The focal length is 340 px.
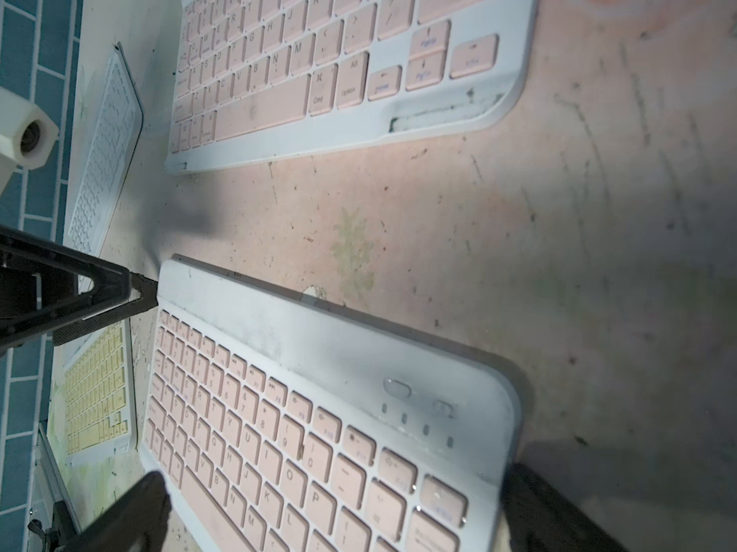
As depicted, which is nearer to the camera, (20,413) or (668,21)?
(668,21)

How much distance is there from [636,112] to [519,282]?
46mm

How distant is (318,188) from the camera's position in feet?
0.509

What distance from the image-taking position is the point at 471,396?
0.347ft

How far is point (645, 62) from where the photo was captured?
3.64 inches

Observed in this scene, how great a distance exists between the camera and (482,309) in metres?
0.109

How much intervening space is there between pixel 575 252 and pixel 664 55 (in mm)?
46

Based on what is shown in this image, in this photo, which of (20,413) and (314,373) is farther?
(20,413)

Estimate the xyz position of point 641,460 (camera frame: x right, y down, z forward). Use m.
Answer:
(0.062, 0.040, 0.086)

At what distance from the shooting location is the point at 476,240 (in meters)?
0.112

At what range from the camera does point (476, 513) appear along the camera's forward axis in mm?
102

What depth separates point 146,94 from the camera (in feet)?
0.973

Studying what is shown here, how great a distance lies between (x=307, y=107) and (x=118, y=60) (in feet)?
1.105

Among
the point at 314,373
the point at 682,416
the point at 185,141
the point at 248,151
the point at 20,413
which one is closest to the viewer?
the point at 682,416

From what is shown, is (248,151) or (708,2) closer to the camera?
(708,2)

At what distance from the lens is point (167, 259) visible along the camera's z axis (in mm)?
237

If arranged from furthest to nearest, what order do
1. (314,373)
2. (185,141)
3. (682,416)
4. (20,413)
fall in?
(20,413)
(185,141)
(314,373)
(682,416)

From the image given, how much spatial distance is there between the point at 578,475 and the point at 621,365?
0.092ft

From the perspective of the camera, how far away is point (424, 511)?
0.362 ft

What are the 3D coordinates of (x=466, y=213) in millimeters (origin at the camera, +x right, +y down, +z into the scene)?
(30, -18, 115)

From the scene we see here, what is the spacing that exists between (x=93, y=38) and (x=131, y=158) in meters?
0.263

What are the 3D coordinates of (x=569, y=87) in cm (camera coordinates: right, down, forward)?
(5.3, -4.7, 10.1)

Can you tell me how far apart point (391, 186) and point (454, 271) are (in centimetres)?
3.9
